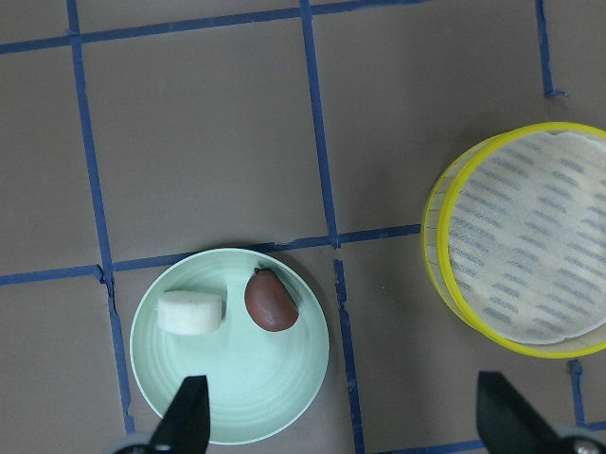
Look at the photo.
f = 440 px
Q1. How wide must the gripper open to fit around the white bun at x=190, y=312?
A1. 0.044m.

Q2. I'm wondering how far the brown bun at x=270, y=300 is from the white bun at x=190, y=312.
A2. 0.087m.

Q3. Work out how far the brown bun at x=270, y=300 is from the camera's viewpoint.
A3. 0.437m.

